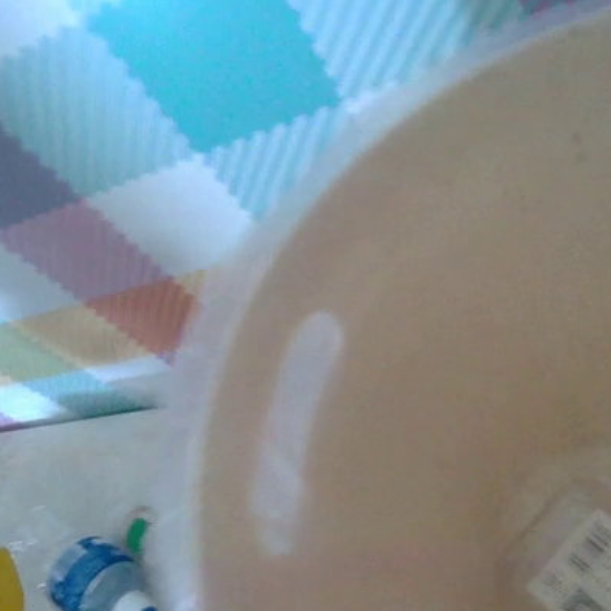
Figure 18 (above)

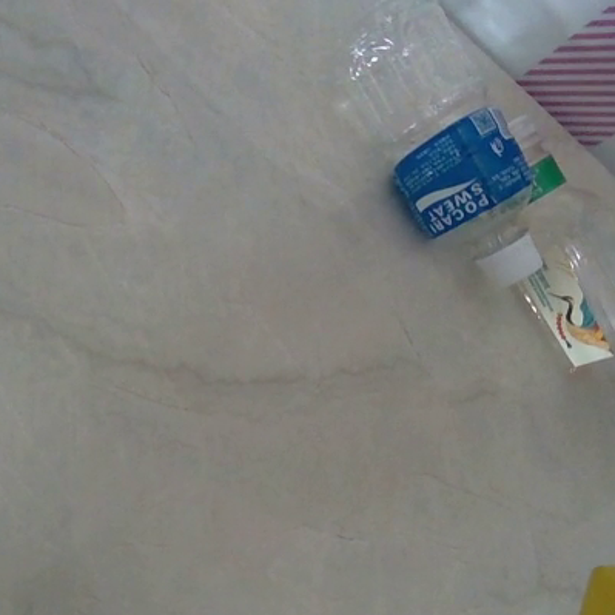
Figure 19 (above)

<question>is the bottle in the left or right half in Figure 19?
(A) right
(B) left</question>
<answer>A</answer>
